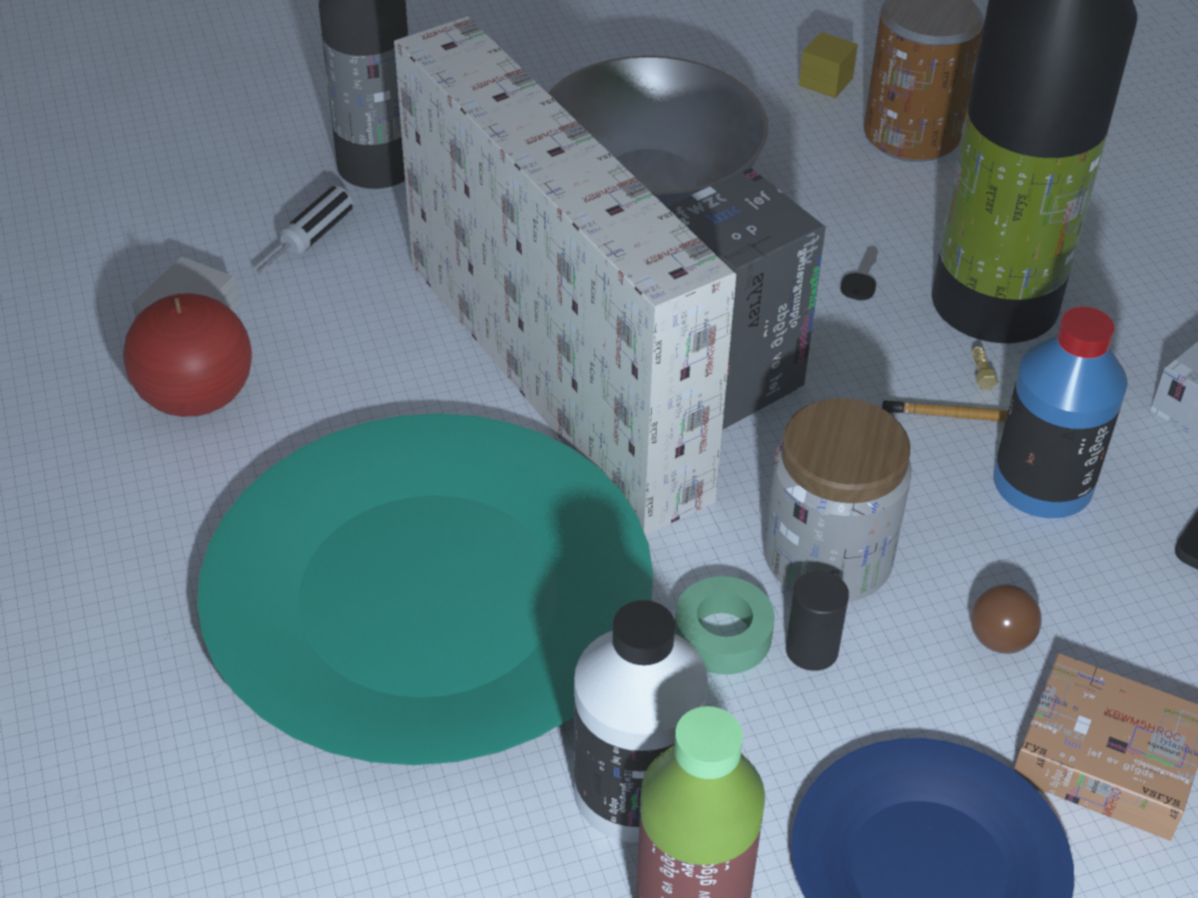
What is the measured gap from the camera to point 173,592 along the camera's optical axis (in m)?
1.057

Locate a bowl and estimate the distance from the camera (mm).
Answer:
[668,120], 1357 mm

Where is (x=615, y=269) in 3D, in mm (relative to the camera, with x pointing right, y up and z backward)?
(9, 97, -980)

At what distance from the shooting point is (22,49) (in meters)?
1.436

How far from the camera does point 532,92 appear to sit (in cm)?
108.9

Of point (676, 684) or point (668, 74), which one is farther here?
point (668, 74)

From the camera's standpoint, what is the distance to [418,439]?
112.4cm

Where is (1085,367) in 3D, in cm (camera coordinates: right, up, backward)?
(27.9, 4.7, -103.4)

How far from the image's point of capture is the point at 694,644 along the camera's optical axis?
3.320ft

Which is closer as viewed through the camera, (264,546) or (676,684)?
(676,684)

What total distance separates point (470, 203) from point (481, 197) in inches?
0.81

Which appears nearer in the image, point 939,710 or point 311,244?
point 939,710

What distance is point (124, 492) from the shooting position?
1111 mm

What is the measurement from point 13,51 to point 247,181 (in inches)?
10.37

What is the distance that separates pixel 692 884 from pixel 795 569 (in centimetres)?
24.9

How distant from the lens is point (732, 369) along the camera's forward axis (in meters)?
1.118

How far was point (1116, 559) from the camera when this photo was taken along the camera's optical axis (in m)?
1.084

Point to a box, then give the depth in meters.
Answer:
(1112, 746), 0.957 meters
